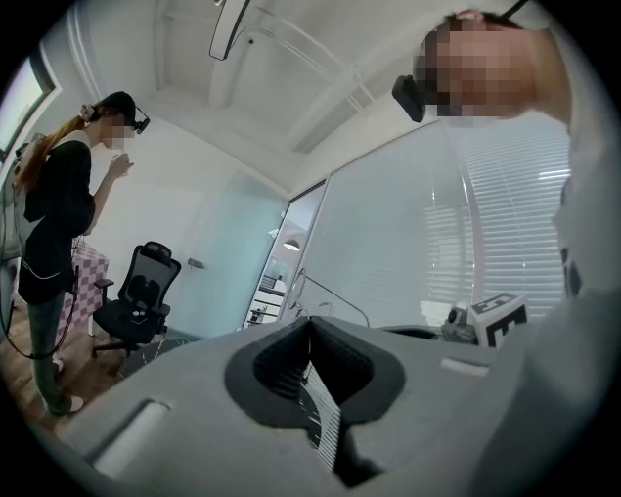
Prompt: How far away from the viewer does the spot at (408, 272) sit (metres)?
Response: Around 0.562m.

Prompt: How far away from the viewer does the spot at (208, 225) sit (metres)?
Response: Around 1.600m.

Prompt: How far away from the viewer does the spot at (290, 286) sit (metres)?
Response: Around 1.155m.

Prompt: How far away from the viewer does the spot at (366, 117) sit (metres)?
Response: Around 1.414m.

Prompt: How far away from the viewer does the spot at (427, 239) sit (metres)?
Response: Around 0.540m.

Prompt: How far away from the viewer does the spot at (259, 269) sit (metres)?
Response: Around 1.948m.

